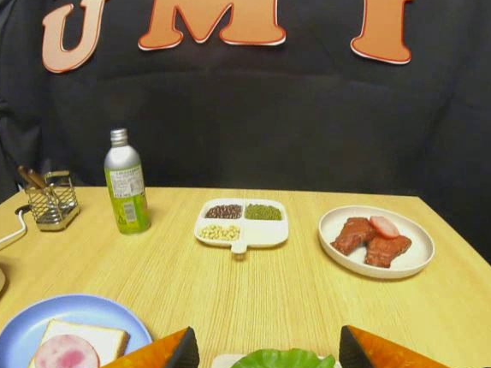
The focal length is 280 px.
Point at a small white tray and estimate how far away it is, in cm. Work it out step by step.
Location: (263, 233)
Edge pixels: (194, 226), (287, 226)
Span in pixels = 287 - 194 = 93 px
Real span: about 16.2 cm
Depth = focal length * real span / span in pixels = 280 * 16.2 / 93 = 48.8 cm
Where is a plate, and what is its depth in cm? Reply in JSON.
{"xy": [76, 308], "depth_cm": 26.3}
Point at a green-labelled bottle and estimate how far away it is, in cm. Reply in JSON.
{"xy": [121, 158], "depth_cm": 39.4}
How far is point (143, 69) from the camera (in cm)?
56.5
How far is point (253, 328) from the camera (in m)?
0.294
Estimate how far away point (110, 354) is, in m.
0.214
